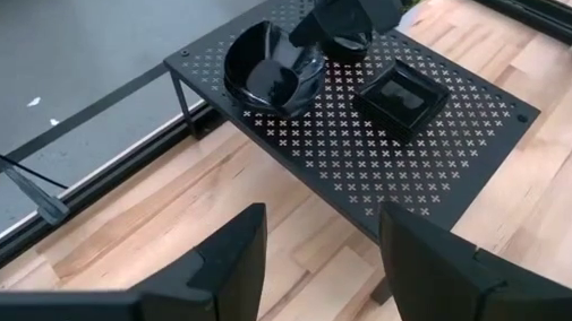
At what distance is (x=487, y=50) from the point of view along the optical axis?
59.9 cm

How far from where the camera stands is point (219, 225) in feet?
1.410

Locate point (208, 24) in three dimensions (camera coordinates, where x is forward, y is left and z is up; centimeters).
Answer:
(193.8, 40.7, 72.3)

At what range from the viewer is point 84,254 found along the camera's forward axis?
1.347ft

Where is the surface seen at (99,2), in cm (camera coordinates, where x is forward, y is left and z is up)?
(204.9, 104.7, 88.7)

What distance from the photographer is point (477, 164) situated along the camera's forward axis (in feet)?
1.037

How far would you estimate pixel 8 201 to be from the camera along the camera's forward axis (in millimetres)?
1372

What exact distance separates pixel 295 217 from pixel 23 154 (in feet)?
4.941

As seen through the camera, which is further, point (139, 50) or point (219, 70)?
point (139, 50)

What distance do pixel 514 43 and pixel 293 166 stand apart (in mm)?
521

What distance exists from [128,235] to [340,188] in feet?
0.864

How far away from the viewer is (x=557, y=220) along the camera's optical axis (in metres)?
0.432

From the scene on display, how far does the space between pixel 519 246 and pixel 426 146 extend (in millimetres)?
201

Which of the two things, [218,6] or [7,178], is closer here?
[7,178]

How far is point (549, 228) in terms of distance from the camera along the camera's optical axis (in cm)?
42.7

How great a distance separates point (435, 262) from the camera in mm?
71

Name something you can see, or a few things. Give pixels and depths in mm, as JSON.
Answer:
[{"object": "rounded plate", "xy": [270, 67], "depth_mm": 358}]

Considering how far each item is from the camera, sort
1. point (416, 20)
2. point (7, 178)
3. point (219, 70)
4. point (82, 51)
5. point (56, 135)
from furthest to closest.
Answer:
point (82, 51) → point (56, 135) → point (7, 178) → point (416, 20) → point (219, 70)
